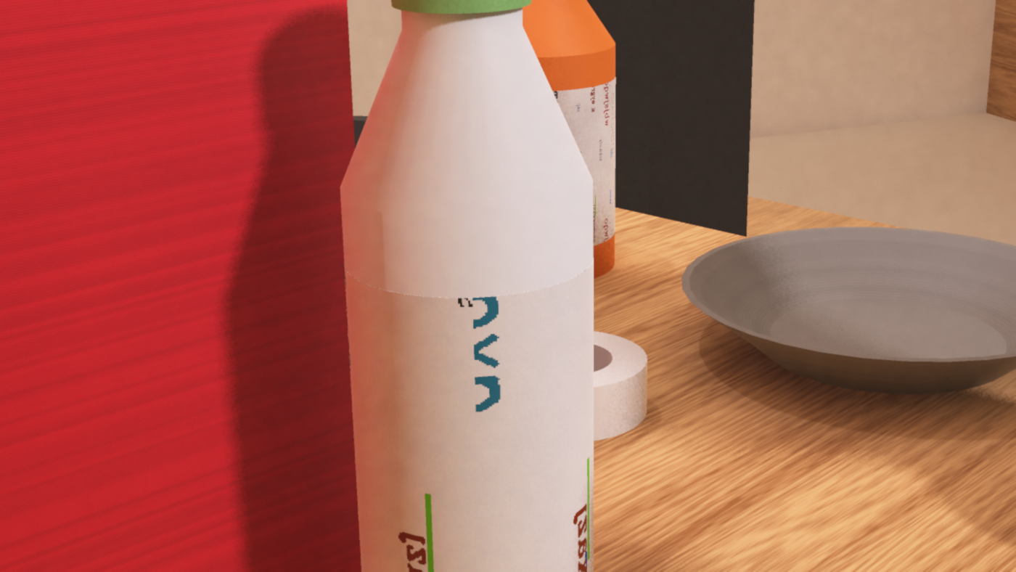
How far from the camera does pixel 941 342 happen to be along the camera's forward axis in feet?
1.818

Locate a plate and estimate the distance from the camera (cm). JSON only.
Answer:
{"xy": [868, 305], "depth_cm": 59.5}

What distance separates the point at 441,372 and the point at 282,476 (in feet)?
0.247

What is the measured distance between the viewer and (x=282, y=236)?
354 millimetres

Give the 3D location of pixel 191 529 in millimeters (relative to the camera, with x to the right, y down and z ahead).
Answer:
(-76, 58, 356)

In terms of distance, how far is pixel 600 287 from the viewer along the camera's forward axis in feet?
2.085

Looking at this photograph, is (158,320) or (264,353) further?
(264,353)

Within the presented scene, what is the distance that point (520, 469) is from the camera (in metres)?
0.324

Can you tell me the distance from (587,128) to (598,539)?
24.2cm

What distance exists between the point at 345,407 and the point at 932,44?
480.3 cm

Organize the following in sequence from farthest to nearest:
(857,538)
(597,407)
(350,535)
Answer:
(597,407), (857,538), (350,535)

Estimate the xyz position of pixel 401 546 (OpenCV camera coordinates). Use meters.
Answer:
(-0.024, 0.059, 0.334)

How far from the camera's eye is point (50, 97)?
1.007ft

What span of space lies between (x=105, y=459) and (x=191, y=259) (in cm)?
4.9

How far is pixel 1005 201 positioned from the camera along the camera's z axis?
13.108 ft

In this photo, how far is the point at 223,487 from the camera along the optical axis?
359 mm

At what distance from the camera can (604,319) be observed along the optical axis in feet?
1.961

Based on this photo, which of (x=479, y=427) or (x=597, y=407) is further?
(x=597, y=407)
